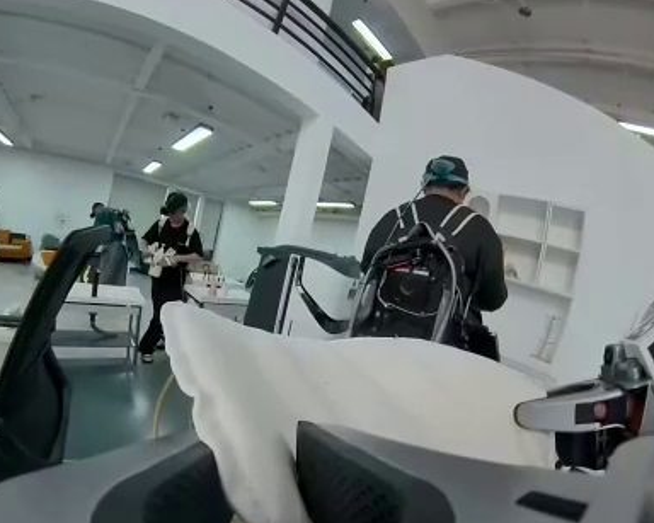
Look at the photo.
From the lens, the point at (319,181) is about 2467 millimeters away.
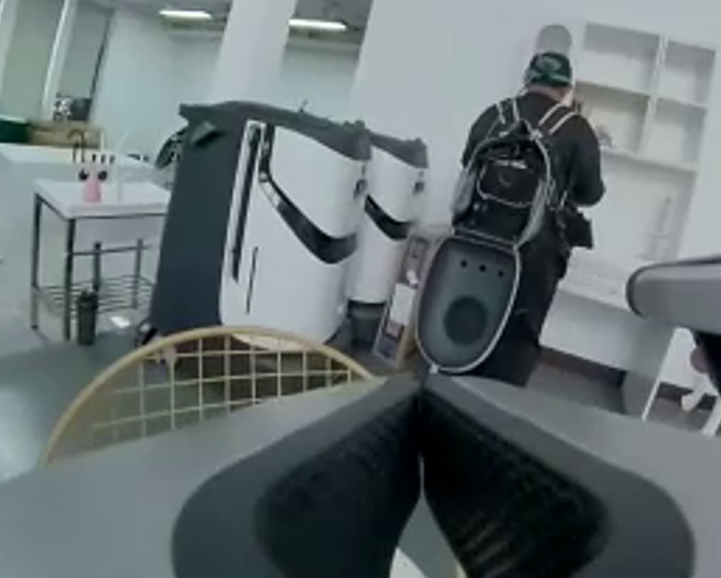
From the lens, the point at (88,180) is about 1759 millimeters away.
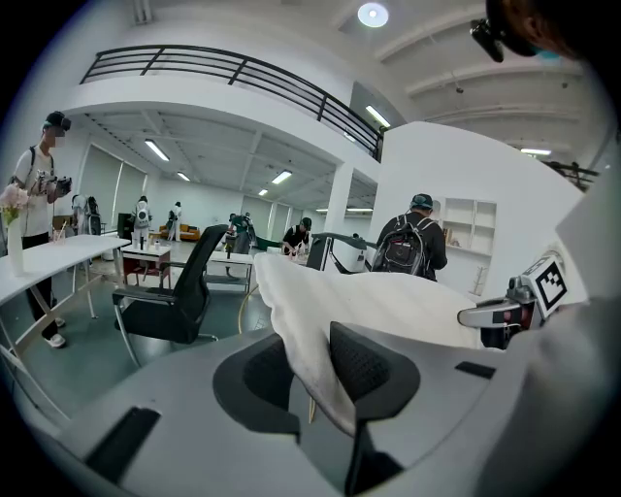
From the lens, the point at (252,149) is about 2412 millimeters away.
